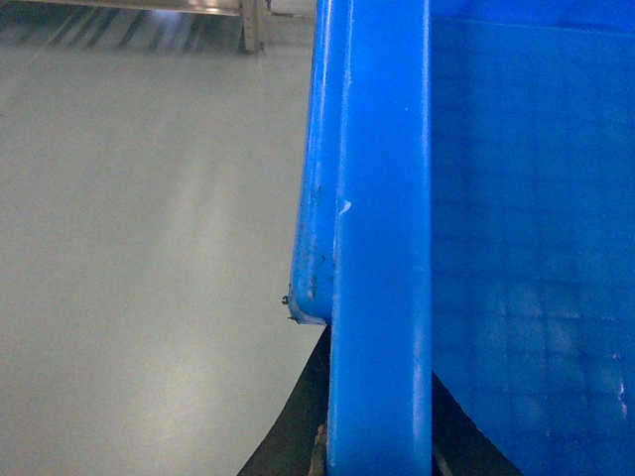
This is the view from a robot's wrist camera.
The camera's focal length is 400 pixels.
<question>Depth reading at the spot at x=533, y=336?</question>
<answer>22.2 cm</answer>
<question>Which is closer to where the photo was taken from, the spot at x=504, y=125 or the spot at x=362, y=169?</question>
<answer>the spot at x=362, y=169</answer>
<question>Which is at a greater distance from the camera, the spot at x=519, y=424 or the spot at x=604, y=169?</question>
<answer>the spot at x=604, y=169</answer>
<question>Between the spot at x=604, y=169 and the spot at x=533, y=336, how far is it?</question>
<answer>11.7 cm</answer>
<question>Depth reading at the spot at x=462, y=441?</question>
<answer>6.5 cm</answer>
